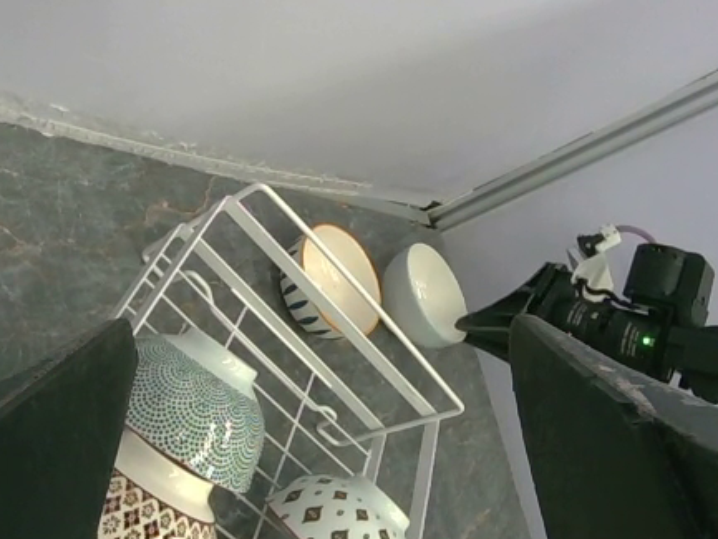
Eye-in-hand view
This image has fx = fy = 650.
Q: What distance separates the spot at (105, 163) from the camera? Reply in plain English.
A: Seen from the camera, the spot at (105, 163) lies at a depth of 50.7 centimeters.
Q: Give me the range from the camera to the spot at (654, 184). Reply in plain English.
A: Measured from the camera, the spot at (654, 184) is 80.8 centimeters away.
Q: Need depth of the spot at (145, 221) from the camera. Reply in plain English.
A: From the viewpoint of this photo, the spot at (145, 221) is 51.7 centimeters away.
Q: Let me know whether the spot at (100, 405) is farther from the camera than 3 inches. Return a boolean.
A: true
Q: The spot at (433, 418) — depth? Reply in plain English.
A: The estimated depth of the spot at (433, 418) from the camera is 55.0 centimeters.
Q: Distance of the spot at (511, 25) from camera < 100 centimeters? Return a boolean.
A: true
